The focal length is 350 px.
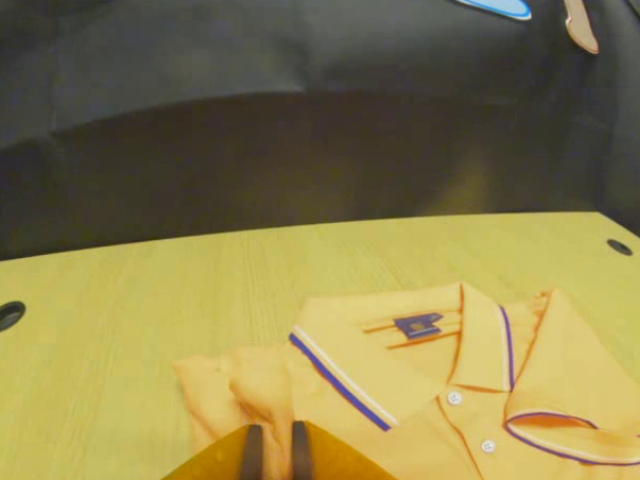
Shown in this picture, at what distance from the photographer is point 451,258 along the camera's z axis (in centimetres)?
34.8

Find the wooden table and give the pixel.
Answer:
(75, 383)

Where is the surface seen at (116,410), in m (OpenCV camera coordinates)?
(-0.128, 0.122, 0.162)

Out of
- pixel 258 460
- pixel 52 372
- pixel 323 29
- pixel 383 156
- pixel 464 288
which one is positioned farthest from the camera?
pixel 383 156

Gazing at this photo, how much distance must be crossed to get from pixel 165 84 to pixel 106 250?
23.6cm

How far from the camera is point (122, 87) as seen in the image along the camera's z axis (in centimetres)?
30.7

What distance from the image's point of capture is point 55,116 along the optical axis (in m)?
0.298

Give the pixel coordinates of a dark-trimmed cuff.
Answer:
[585,436]

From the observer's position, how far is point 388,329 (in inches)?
9.01

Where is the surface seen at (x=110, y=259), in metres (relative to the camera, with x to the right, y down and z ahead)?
(-0.238, 0.020, 0.335)

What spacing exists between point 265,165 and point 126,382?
29.9 cm

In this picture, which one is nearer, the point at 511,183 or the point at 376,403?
the point at 376,403

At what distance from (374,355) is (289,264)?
15.4cm

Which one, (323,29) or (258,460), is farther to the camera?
(323,29)

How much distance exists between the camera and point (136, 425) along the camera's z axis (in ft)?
0.504

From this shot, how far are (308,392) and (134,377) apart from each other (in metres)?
0.122

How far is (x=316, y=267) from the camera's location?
1.079 feet

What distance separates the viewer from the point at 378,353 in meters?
0.206

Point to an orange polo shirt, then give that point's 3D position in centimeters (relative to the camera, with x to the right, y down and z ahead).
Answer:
[447, 405], at (7.9, 10.7, 17.0)

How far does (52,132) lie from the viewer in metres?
0.305
